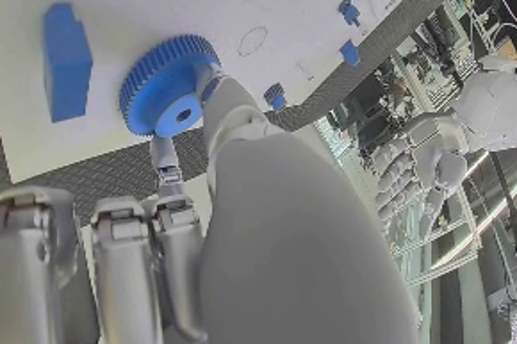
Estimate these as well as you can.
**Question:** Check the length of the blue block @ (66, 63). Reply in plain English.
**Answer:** 3.0 cm, roughly.

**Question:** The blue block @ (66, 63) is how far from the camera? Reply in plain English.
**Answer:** About 5.2 cm.

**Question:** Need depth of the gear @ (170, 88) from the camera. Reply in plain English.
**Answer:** That's 11.4 cm.

